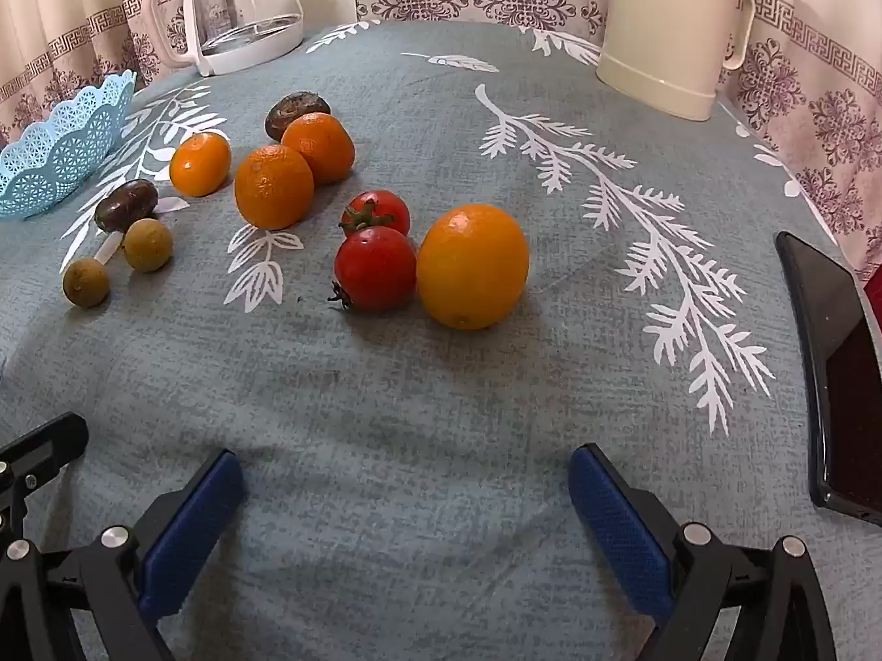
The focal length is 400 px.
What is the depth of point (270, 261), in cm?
16.4
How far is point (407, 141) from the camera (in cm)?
21.8
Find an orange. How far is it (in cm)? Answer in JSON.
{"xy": [471, 269], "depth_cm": 11.9}
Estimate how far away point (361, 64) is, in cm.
31.6
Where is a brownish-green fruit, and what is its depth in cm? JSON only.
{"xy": [147, 239], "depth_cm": 15.9}
